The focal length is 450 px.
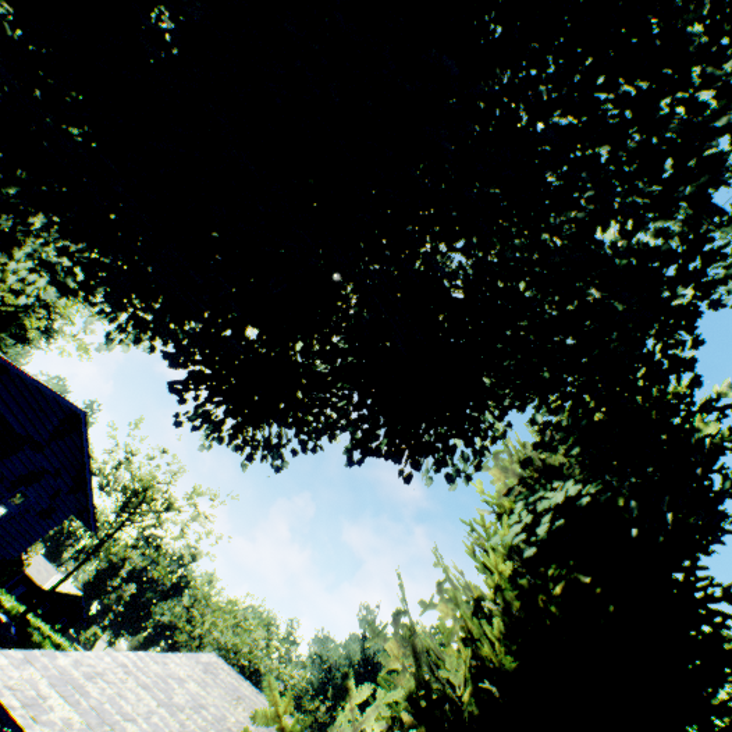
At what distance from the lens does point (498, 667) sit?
741cm

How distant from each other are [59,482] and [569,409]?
2121 centimetres

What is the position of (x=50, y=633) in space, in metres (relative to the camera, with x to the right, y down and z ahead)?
(-35.56, 30.66, 50.88)

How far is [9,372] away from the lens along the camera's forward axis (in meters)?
17.0

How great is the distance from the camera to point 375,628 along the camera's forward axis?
9.26m

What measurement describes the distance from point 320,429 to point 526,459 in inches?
169

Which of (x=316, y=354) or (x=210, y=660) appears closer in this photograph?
(x=316, y=354)

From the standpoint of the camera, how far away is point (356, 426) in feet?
32.5

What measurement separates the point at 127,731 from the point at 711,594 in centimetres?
1081

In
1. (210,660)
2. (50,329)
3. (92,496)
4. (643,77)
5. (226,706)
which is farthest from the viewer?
(50,329)

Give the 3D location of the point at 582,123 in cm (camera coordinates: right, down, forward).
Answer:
(495, -545, 1021)

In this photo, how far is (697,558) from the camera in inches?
419

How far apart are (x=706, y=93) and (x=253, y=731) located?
1699cm

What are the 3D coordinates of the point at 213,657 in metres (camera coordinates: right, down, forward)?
(-3.77, 7.34, 10.91)

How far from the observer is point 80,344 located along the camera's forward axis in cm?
3710

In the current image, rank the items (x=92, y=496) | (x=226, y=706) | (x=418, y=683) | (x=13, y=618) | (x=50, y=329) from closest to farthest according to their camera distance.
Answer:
(x=418, y=683) → (x=226, y=706) → (x=92, y=496) → (x=13, y=618) → (x=50, y=329)

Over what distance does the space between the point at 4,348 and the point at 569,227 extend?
55859 mm

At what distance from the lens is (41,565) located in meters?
58.8

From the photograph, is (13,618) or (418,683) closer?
(418,683)

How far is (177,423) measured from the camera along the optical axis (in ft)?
32.1

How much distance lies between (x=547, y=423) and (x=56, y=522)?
22.6 m

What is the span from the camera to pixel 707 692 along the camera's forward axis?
7115 millimetres

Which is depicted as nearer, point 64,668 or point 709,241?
point 64,668
